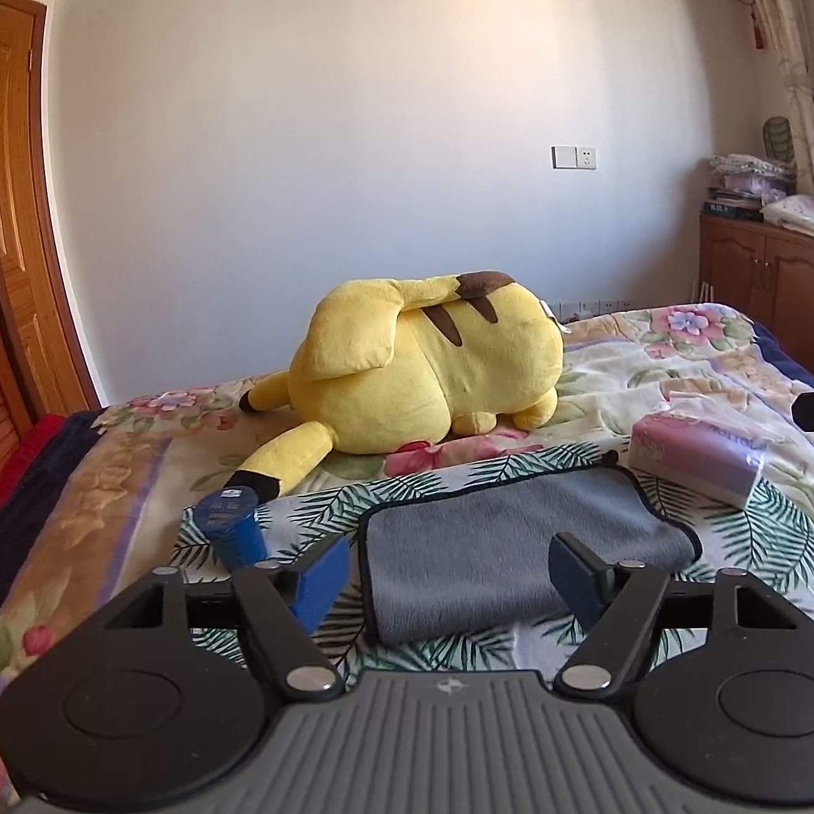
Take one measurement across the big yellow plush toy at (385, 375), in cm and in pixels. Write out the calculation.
Physical span ≈ 22.6 cm
Endpoints: (359, 280), (404, 444)
Span in pixels = √((404 - 359)² + (444 - 280)²) = 170 px
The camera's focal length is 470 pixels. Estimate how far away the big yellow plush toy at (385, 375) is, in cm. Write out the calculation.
Distance from the camera = focal length · physical span / span in pixels = 470 · 22.6 / 170 = 62.5 cm
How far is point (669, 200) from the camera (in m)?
1.538
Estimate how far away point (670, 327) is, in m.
0.924
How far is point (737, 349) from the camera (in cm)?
82.0
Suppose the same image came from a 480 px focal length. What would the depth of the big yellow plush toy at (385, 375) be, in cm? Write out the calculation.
Distance from the camera = focal length · physical span / span in pixels = 480 · 22.6 / 170 = 63.8 cm
